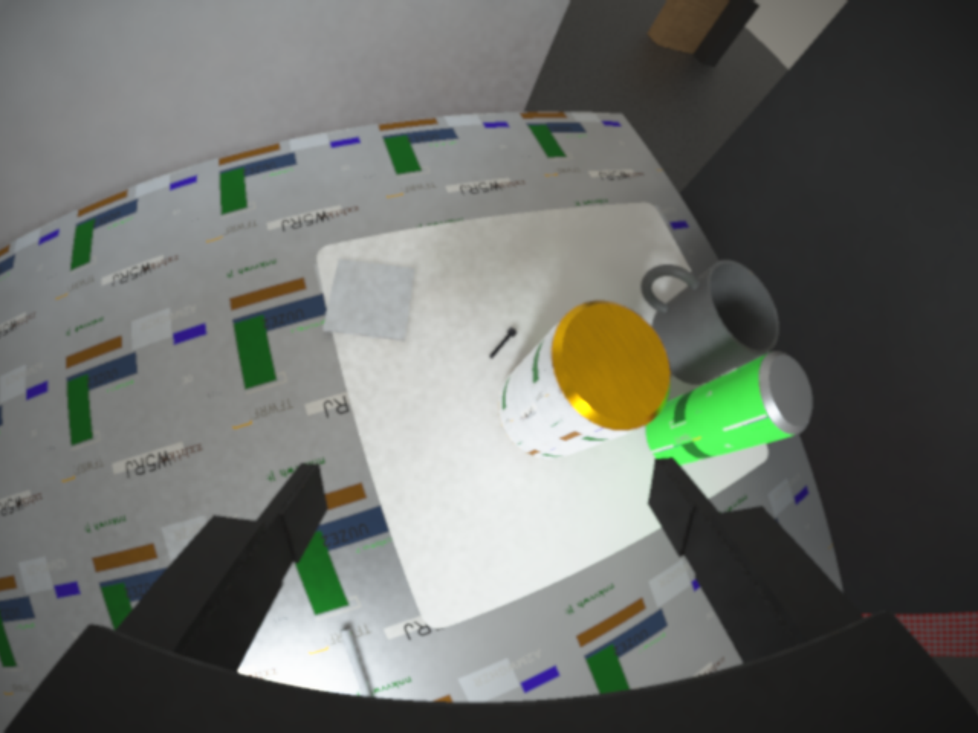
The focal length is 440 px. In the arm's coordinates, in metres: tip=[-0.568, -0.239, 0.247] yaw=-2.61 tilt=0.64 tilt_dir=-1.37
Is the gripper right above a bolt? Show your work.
Bolt: pixel (503, 342)
Where the gripper would land if lowered vertically: (428, 503)
Offset right in the picture ~ 0.052 m
Offset up in the picture ~ 0.117 m
Picture right, in the arm's axes = (cos(yaw), sin(yaw)) = (cos(-2.61), sin(-2.61)) = (-0.862, -0.507)
Picture up, in the arm's axes = (-sin(yaw), cos(yaw)) = (0.507, -0.862)
Move = offset right * picture right + offset up * picture up = 0.052 * (-0.862, -0.507) + 0.117 * (0.507, -0.862) = (0.014, -0.127) m
Goal = tip + move = (-0.568, -0.239) + (0.014, -0.127) = (-0.554, -0.366) m
Distance to move = sqrt(0.014**2 + (-0.127)**2) = 0.128 m
Lined up (within 0.02 m)? 0.128 >= 0.02, so no
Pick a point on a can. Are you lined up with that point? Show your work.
Can: pixel (586, 382)
Where the gripper would land if lowered vertically: (428, 503)
Offset right in the picture ~ 0.063 m
Offset up in the picture ~ 0.054 m
Picture right, in the arm's axes = (cos(yaw), sin(yaw)) = (cos(-2.61), sin(-2.61)) = (-0.862, -0.507)
Picture up, in the arm's axes = (-sin(yaw), cos(yaw)) = (0.507, -0.862)
Move = offset right * picture right + offset up * picture up = 0.063 * (-0.862, -0.507) + 0.054 * (0.507, -0.862) = (-0.027, -0.078) m
Goal = tip + move = (-0.568, -0.239) + (-0.027, -0.078) = (-0.595, -0.317) m
Distance to move = sqrt((-0.027)**2 + (-0.078)**2) = 0.083 m
Lined up (within 0.02 m)? 0.083 >= 0.02, so no
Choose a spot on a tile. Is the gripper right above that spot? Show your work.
Tile: pixel (370, 300)
Where the gripper would land if lowered vertically: (428, 503)
Offset right in the picture ~ -0.048 m
Offset up in the picture ~ 0.144 m
Picture right, in the arm's axes = (cos(yaw), sin(yaw)) = (cos(-2.61), sin(-2.61)) = (-0.862, -0.507)
Picture up, in the arm's axes = (-sin(yaw), cos(yaw)) = (0.507, -0.862)
Move = offset right * picture right + offset up * picture up = -0.048 * (-0.862, -0.507) + 0.144 * (0.507, -0.862) = (0.114, -0.100) m
Goal = tip + move = (-0.568, -0.239) + (0.114, -0.100) = (-0.454, -0.339) m
Distance to move = sqrt(0.114**2 + (-0.100)**2) = 0.152 m
Lined up (within 0.02 m)? 0.152 >= 0.02, so no
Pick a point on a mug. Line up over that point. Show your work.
Mug: pixel (700, 324)
Where the gripper would land if lowered vertically: (428, 503)
Offset right in the picture ~ 0.195 m
Offset up in the picture ~ 0.122 m
Picture right, in the arm's axes = (cos(yaw), sin(yaw)) = (cos(-2.61), sin(-2.61)) = (-0.862, -0.507)
Picture up, in the arm's axes = (-sin(yaw), cos(yaw)) = (0.507, -0.862)
Move = offset right * picture right + offset up * picture up = 0.195 * (-0.862, -0.507) + 0.122 * (0.507, -0.862) = (-0.106, -0.204) m
Goal = tip + move = (-0.568, -0.239) + (-0.106, -0.204) = (-0.674, -0.443) m
Distance to move = sqrt((-0.106)**2 + (-0.204)**2) = 0.230 m
Lined up before moving (within 0.02 m)? 0.230 >= 0.02, so no
